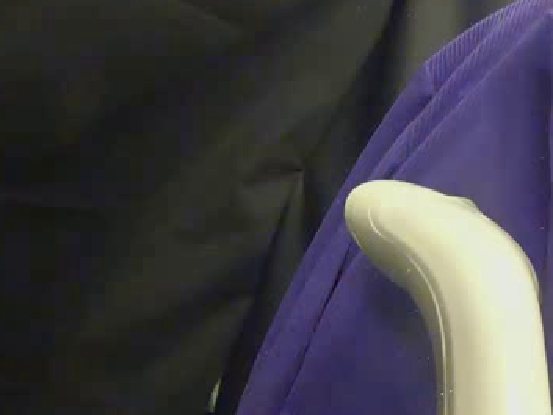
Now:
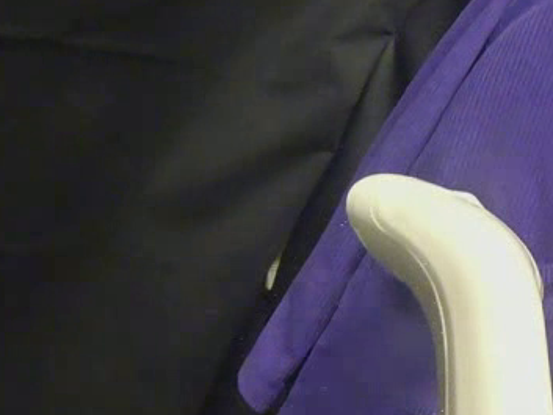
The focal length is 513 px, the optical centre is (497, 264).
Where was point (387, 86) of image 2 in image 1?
[299, 230]
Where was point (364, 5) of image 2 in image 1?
[269, 139]
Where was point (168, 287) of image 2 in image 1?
out of view
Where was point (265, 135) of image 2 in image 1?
[185, 279]
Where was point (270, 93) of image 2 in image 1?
[185, 237]
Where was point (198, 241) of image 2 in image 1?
[135, 382]
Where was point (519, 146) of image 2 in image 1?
[380, 377]
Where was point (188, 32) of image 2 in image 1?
[100, 180]
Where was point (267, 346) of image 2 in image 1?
out of view
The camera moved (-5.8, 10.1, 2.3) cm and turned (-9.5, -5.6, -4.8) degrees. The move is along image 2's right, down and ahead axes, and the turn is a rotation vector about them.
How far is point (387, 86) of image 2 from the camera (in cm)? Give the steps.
Match in image 1: (299, 230)
Lens distortion: too large to triangulate
Depth by eye ≈ 82.2 cm
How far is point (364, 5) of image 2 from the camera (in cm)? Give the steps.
Match in image 1: (269, 139)
Lens distortion: too large to triangulate
Depth by eye ≈ 74.1 cm
